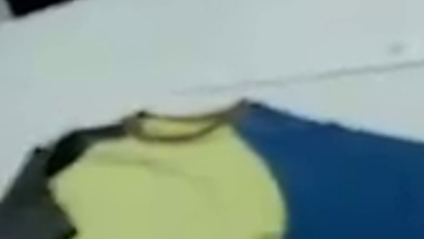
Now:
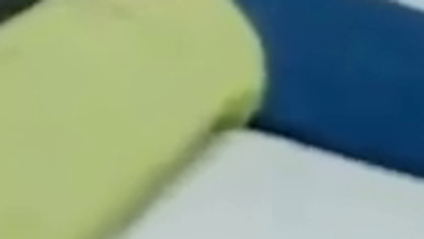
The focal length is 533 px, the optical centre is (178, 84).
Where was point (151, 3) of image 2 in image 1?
[178, 155]
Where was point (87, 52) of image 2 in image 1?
[125, 203]
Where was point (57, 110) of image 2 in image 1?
out of view
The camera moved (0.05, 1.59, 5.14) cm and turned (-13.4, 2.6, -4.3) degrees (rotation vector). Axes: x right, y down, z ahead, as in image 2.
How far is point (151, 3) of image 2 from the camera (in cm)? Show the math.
Same point in image 1: (178, 155)
Lens distortion: small
Without the rotation = (178, 155) rotated by (13.4, -2.6, 4.3) degrees = (153, 29)
Shift in y = 29 − 3 = 26 px
Pixels from centre = 29 − 84 = -55 px
Depth = (focal length × move down − pixels from centre × move ahead) ÷ shift = (533 × 1.59 − (-55) × 5.14) ÷ 26 = (847.47 − (-282.7)) ÷ 26 = 1130.17 ÷ 26 = 43.5 cm
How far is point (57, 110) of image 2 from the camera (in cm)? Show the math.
Same point in image 1: out of view, so can't triangulate
Depth by eye ≈ 34.5 cm
